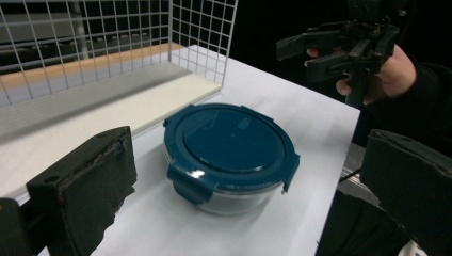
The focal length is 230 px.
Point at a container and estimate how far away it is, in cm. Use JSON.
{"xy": [231, 155], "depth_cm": 23.6}
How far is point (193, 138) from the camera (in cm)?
24.7
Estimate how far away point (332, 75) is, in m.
0.248
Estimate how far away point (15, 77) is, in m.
0.393
